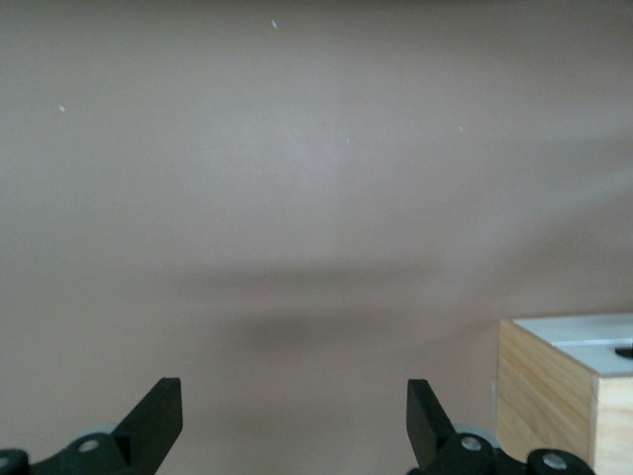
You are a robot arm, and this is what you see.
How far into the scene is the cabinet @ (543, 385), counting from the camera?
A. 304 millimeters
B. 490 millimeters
B

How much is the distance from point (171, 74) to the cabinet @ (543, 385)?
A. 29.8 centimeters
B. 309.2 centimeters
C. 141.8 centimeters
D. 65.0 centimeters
D

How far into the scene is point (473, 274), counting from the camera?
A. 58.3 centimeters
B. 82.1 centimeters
A

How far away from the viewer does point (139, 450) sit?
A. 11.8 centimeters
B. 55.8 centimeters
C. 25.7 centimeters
A

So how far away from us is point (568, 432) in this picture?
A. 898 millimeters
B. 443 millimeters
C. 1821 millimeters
B

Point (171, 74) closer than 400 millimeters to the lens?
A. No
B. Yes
A

